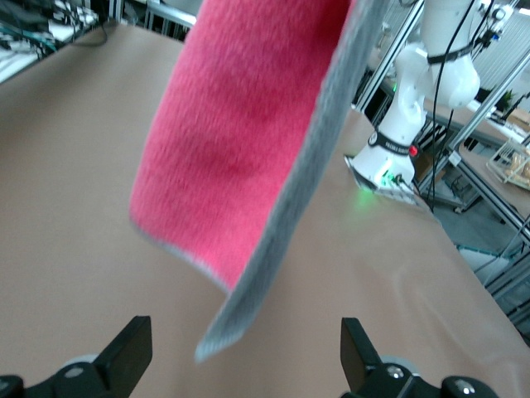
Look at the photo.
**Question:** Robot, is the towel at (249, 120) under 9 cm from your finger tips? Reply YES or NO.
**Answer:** NO

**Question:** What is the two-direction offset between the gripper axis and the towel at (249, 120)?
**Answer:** left by 0.1 cm, then up by 10.9 cm

